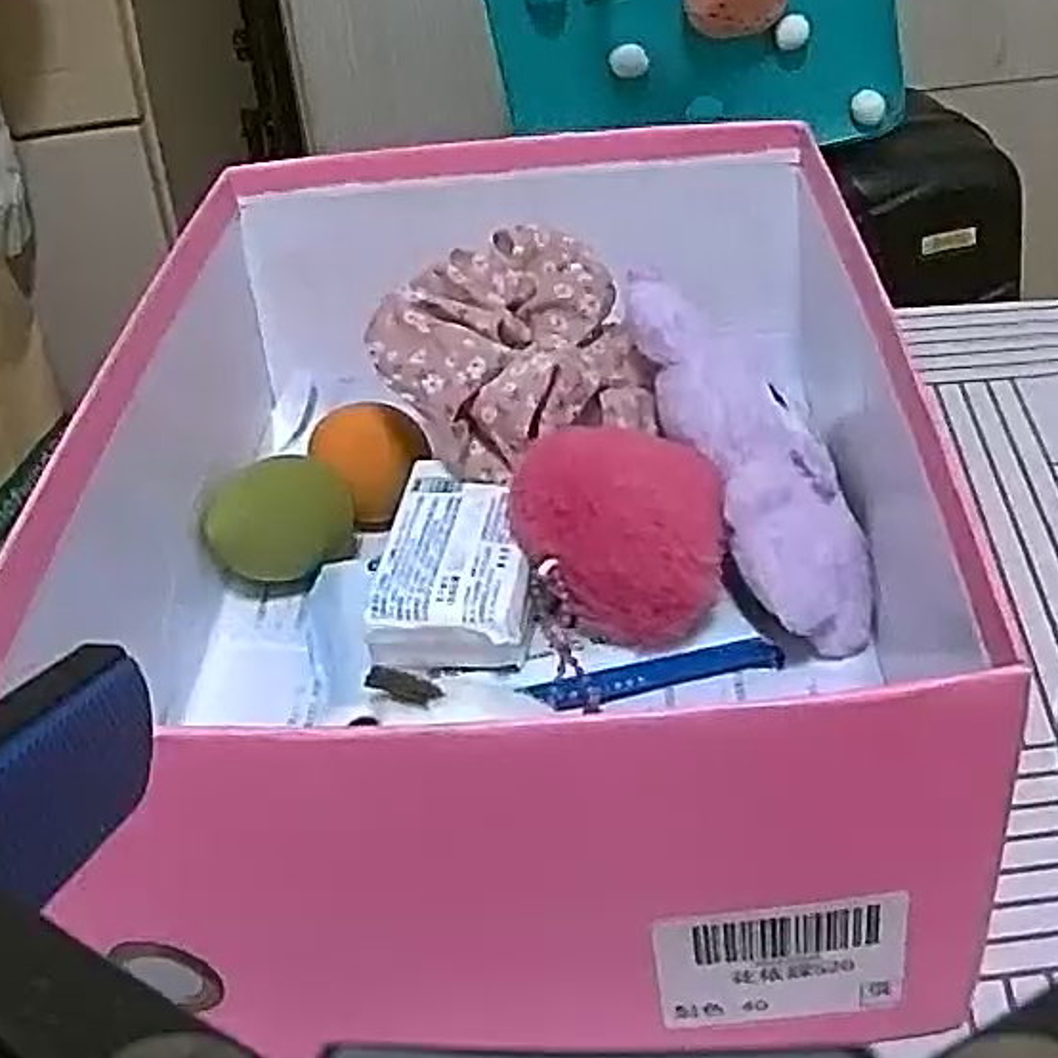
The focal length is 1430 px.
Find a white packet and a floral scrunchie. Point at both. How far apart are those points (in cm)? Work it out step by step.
White packet: at (451, 583), depth ~ 36.5 cm
Floral scrunchie: at (507, 340), depth ~ 42.6 cm
Offset across the image ~ 6.3 cm
Depth offset = 42.6 - 36.5 = 6.1 cm
Straight-line distance = sqrt(offset across the image**2 + depth offset**2) = sqrt(6.3**2 + 6.1**2) = 8.8 cm
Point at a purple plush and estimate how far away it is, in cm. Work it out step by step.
Location: (766, 465)
Edge pixels: (672, 283), (851, 654)
Span in the image = sqrt((851 - 672)**2 + (654 - 283)**2) = 412 px
Physical span ~ 11.7 cm
Depth = focal length * physical span / span in the image = 1430 * 11.7 / 412 = 40.6 cm
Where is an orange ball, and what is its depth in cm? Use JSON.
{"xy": [373, 453], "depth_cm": 44.6}
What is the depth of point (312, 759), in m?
0.23
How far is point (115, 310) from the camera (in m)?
1.35
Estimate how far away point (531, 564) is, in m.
0.38
